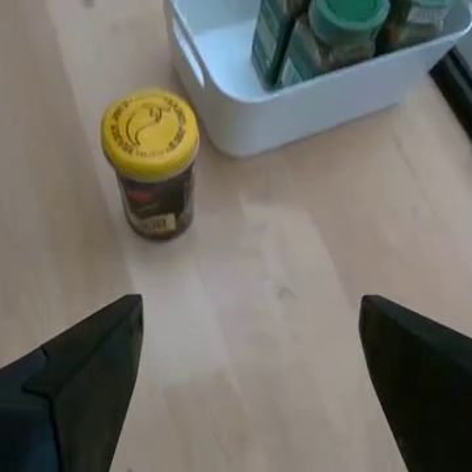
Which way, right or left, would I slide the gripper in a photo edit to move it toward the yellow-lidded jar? left
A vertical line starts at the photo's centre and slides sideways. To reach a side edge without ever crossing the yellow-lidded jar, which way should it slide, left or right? right
